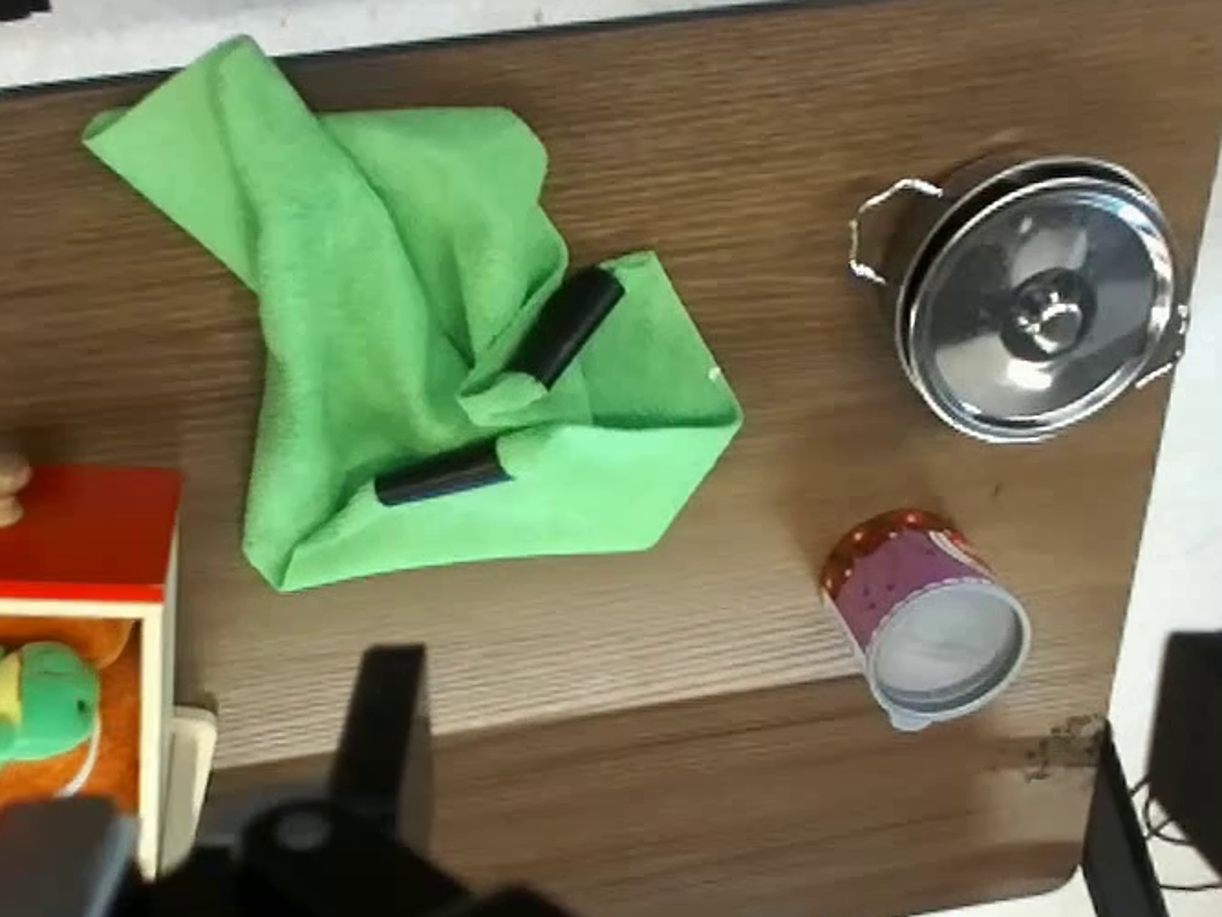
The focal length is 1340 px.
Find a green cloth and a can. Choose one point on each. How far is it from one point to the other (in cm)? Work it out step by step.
Green cloth: pixel (372, 216), depth ≈ 44.4 cm
Can: pixel (932, 619), depth ≈ 53.2 cm
Offset across the image ≈ 25.0 cm
Depth offset = 53.2 - 44.4 = 8.8 cm
Straight-line distance = √(offset across the image² + depth offset²) = √(25.0² + 8.8²) = 26.5 cm
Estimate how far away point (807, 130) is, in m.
0.46
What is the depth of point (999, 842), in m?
0.67
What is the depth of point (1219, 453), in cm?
153.4
